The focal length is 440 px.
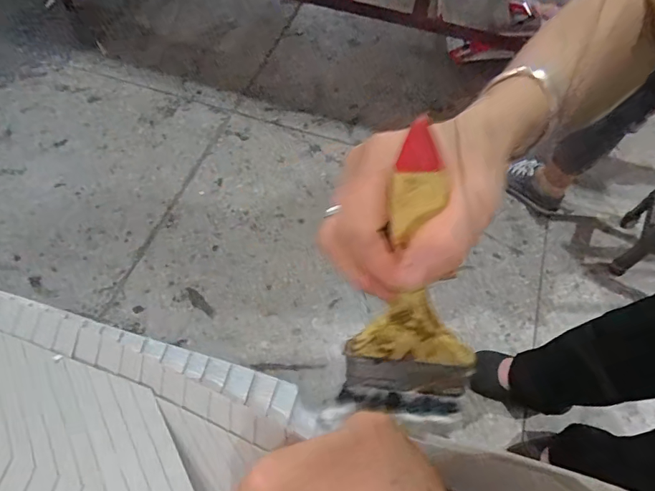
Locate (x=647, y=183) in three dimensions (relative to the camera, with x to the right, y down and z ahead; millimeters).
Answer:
(967, -187, 1321)

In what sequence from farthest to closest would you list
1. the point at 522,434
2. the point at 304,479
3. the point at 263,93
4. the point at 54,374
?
1. the point at 263,93
2. the point at 522,434
3. the point at 54,374
4. the point at 304,479

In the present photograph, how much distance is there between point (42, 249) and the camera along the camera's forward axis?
1.17m

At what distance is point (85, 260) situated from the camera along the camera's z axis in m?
1.16

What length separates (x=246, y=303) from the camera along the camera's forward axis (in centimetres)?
109.1

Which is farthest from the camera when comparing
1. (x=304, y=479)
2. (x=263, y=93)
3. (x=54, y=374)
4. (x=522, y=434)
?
(x=263, y=93)

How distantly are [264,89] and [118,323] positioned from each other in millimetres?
917

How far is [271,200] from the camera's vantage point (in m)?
1.27

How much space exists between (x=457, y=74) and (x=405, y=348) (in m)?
1.58

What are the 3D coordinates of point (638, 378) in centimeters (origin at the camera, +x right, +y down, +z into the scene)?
(48.8, 21.0, 68.6)

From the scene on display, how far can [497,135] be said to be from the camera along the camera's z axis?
0.23 m

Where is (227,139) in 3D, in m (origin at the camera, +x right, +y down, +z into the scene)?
(-0.318, -0.336, 1.390)

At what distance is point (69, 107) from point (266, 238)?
0.89m

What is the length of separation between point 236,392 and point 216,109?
1337 mm

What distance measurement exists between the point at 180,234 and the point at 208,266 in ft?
0.44

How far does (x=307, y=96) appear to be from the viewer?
1468 millimetres

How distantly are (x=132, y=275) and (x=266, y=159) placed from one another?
1.680 ft

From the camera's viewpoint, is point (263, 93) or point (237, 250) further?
point (263, 93)

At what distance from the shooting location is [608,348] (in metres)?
0.73

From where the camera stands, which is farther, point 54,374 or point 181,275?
point 181,275

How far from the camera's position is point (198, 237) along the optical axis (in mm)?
1186

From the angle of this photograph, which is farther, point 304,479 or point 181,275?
point 181,275

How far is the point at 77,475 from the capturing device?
23.7 cm
